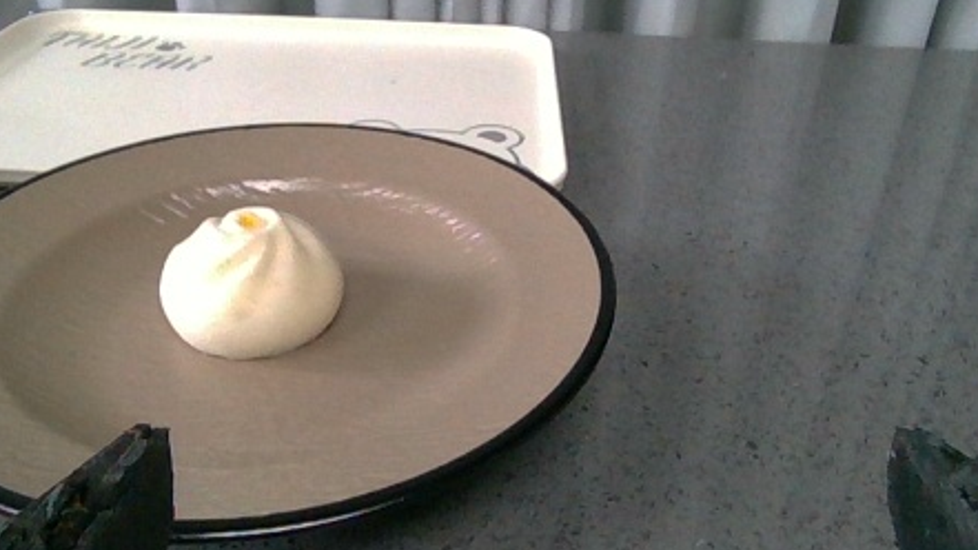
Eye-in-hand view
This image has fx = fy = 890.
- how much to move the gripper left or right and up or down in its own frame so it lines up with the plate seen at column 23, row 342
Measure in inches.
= left: 5.4, then down: 3.6
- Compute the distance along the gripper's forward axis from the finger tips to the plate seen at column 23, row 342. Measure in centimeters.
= 14.8
